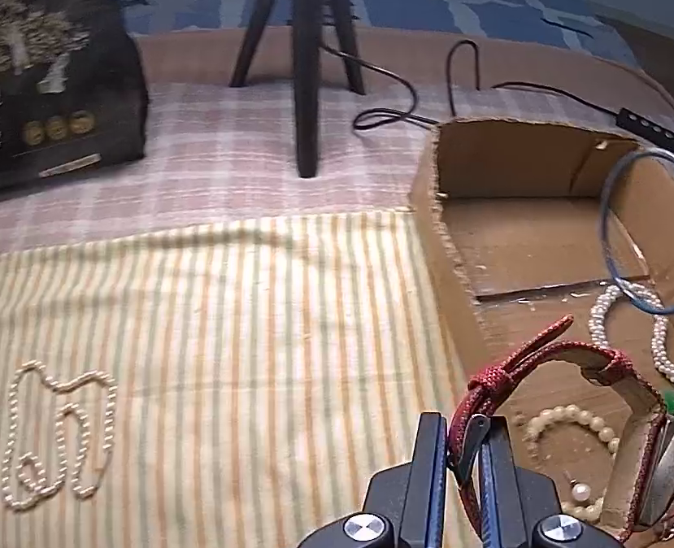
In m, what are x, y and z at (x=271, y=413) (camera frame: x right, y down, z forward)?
(-0.034, 0.067, 0.238)

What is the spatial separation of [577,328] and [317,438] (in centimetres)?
16.4

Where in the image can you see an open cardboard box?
(450, 245)

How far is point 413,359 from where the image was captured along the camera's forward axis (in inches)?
10.16

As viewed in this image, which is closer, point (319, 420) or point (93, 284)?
point (319, 420)

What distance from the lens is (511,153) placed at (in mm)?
304

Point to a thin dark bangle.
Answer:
[603, 233]

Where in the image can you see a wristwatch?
[665,469]

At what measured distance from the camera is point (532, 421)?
23.0 centimetres

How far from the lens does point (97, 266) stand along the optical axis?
0.923ft

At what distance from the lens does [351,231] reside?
1.008 ft

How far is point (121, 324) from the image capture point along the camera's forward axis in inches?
10.24

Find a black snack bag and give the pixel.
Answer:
(2, 83)

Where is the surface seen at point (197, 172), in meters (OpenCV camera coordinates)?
(-0.098, -0.069, 0.335)

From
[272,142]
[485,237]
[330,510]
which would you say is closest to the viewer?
[330,510]

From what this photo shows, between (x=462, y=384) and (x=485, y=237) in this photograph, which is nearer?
(x=462, y=384)

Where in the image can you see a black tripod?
[303, 58]

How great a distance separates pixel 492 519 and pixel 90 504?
20.6 cm

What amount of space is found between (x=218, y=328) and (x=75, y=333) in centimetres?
8.6

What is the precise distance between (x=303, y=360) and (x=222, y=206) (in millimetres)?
121

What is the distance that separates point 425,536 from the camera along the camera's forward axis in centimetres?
7.5

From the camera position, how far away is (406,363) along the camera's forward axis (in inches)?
10.13
